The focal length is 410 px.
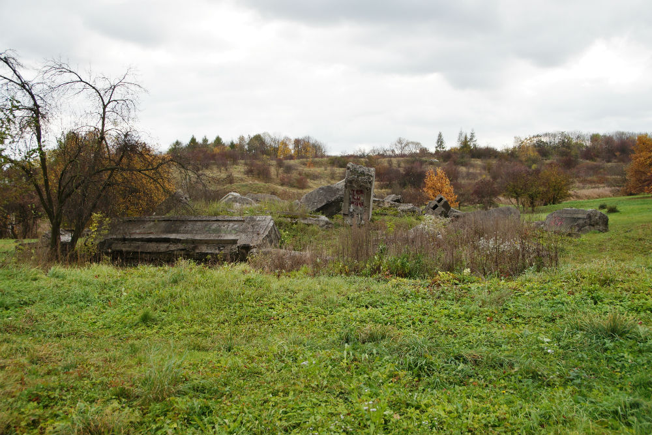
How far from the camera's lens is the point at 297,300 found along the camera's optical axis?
630 cm

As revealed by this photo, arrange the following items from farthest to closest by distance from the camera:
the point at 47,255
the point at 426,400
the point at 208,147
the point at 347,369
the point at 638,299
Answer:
the point at 208,147, the point at 47,255, the point at 638,299, the point at 347,369, the point at 426,400

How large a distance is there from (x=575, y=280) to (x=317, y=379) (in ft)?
15.8

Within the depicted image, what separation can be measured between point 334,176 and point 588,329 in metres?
39.2

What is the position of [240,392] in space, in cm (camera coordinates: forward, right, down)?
(349, -74, 150)

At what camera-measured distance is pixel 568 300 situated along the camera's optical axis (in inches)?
217

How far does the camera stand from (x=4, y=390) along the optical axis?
3277 millimetres

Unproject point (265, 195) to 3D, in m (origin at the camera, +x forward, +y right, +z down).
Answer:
(24.67, -3.66, -1.35)

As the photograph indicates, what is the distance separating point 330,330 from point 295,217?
32.7ft

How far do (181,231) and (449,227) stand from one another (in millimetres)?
7378

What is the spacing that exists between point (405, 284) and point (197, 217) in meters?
6.87

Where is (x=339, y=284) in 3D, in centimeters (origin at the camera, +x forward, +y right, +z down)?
(706, 23, 117)

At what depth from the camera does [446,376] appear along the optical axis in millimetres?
3637

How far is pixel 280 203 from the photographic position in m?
17.9

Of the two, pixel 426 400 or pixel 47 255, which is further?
pixel 47 255

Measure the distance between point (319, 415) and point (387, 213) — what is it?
52.1 feet

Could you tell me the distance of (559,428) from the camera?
2.80 m

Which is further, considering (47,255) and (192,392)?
(47,255)

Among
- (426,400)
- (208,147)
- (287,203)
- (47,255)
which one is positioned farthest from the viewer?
(208,147)

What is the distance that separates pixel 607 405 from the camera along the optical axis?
3004 mm

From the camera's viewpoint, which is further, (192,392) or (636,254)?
(636,254)

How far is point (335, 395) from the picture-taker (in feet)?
11.2

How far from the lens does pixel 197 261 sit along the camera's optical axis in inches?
417
